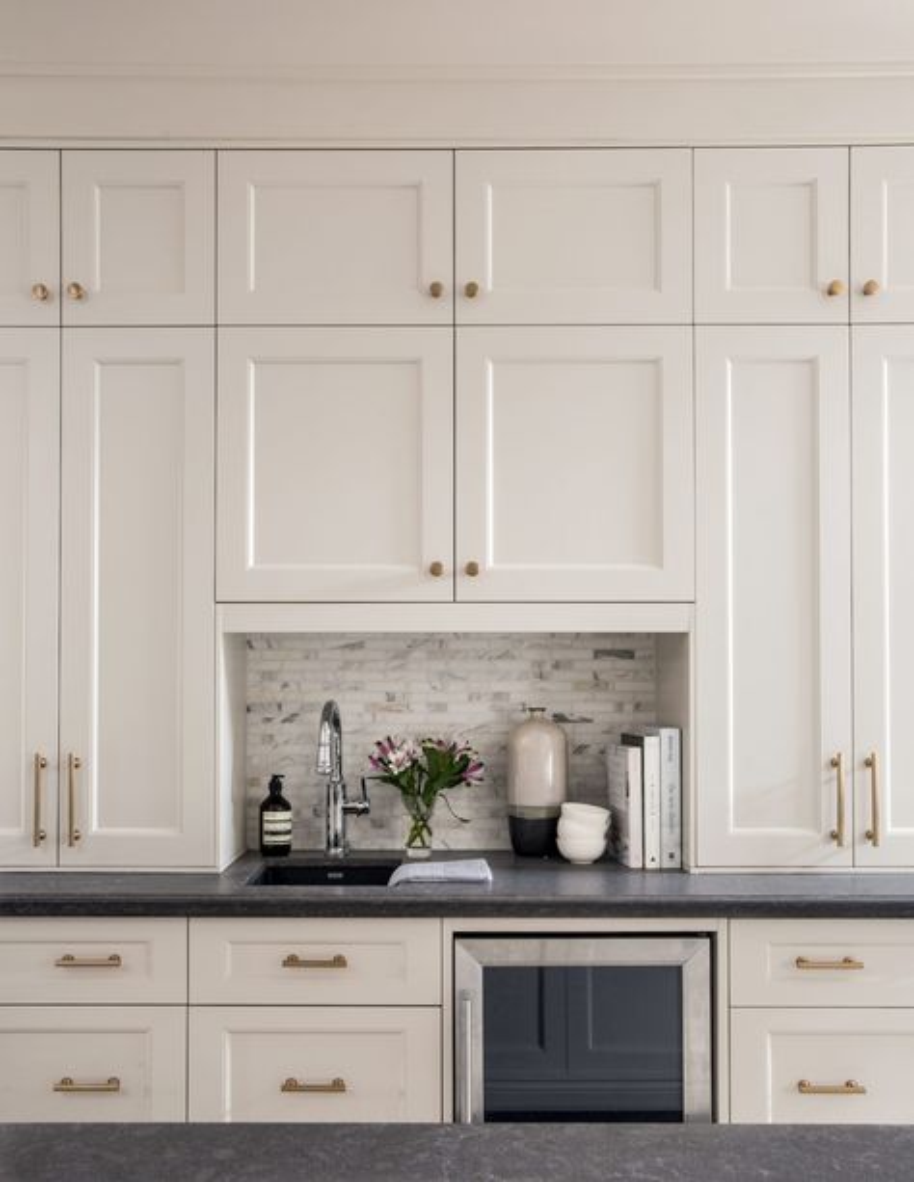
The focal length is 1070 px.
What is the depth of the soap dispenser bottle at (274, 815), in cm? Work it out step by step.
Edges: (275, 773), (275, 856)
Real size ≈ 20.4 cm
Size in pixels = 856 - 773 = 83 px
Distance from the camera = focal length × real size / size in pixels = 1070 × 20.4 / 83 = 263.0 cm
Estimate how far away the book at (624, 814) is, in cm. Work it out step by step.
Edges: (623, 744), (627, 867)
Real size ≈ 28.6 cm
Size in pixels = √((627 - 623)² + (867 - 744)²) = 123 px
Distance from the camera = focal length × real size / size in pixels = 1070 × 28.6 / 123 = 248.8 cm
